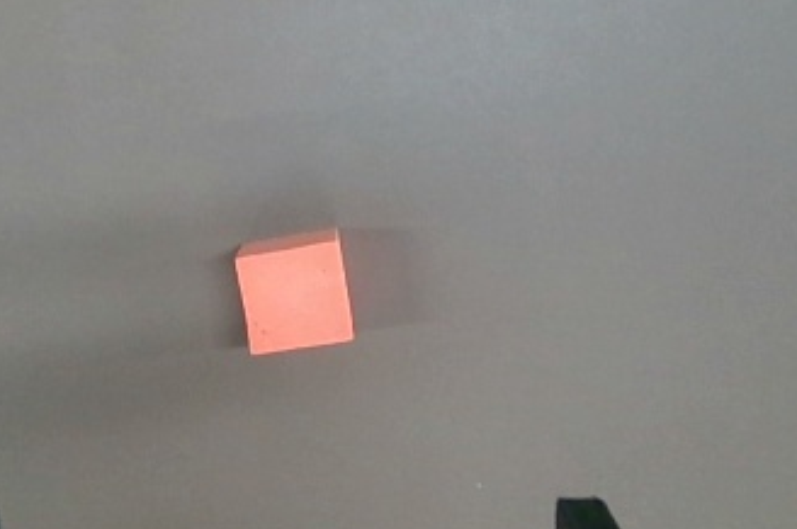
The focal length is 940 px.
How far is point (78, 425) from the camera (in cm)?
62.1
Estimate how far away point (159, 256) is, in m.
0.61
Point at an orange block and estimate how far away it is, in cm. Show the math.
Location: (290, 275)
Endpoints: (285, 238), (302, 349)
Apparent size = √((302 − 285)² + (349 − 238)²) = 112 px
Physical size ≈ 6.6 cm
Depth = focal length × physical size / apparent size = 940 × 6.6 / 112 = 55.4 cm
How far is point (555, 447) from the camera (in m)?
0.62
